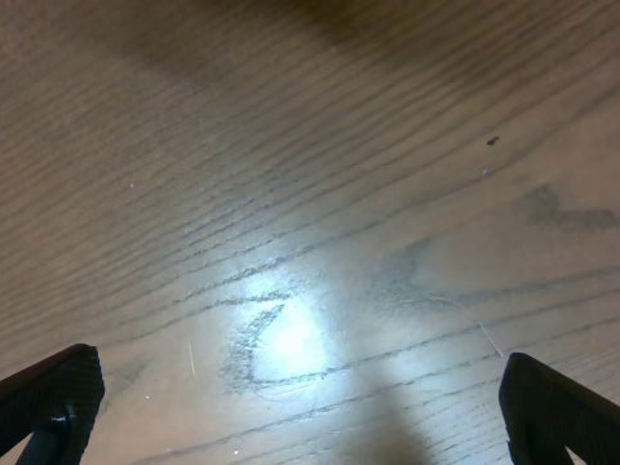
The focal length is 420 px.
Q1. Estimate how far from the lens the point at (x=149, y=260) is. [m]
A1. Approximately 0.200 m.

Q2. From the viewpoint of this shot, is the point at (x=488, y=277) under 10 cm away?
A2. No.

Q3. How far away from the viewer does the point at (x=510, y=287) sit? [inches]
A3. Approximately 8.2 in.

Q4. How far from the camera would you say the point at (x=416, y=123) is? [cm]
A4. Approximately 18.1 cm.

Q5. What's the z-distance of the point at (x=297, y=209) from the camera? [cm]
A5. Approximately 19.3 cm.

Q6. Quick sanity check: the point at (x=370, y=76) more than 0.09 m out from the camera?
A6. Yes.

